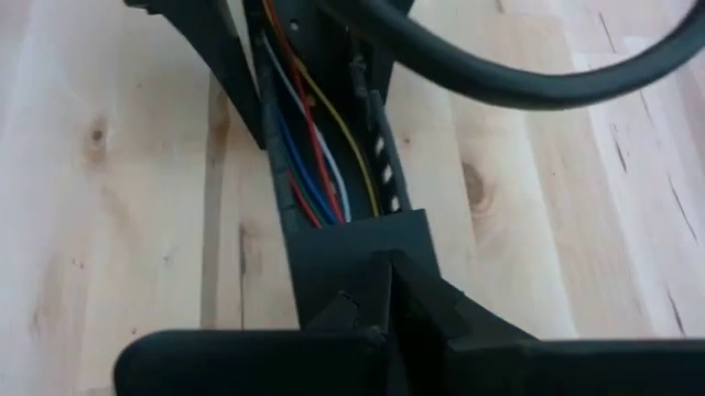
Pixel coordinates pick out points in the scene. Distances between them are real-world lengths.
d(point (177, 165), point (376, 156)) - 0.10 m
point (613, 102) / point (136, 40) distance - 0.30 m
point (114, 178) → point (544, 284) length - 0.22 m
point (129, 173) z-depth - 0.17 m
